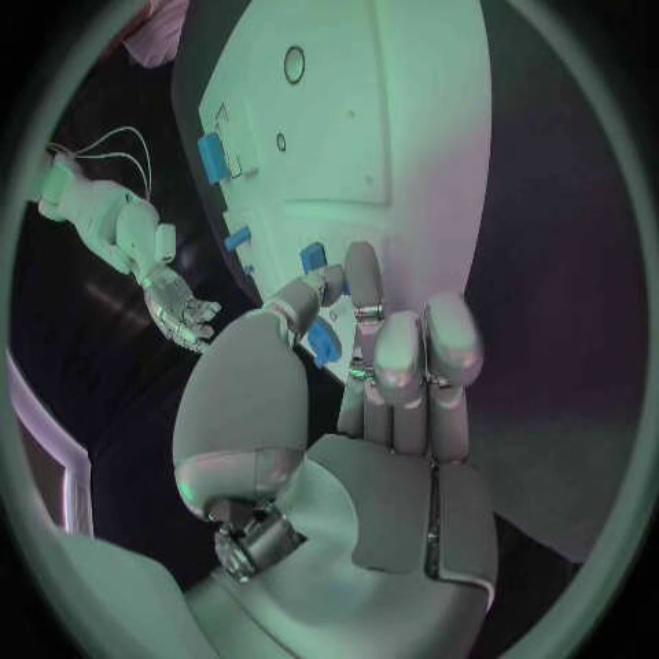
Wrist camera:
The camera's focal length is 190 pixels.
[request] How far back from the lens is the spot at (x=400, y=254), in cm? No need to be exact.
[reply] Around 11 centimeters.
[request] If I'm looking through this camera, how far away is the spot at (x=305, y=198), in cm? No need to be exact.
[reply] The depth is 13 centimeters.
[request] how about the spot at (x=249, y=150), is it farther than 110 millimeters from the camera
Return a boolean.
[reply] true
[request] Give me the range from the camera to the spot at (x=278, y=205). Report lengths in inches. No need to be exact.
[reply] The spot at (x=278, y=205) sits about 7 inches away.
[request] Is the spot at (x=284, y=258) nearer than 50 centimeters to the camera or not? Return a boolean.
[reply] true
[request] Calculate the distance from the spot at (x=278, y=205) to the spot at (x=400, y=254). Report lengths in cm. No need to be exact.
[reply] 13 centimeters or so.
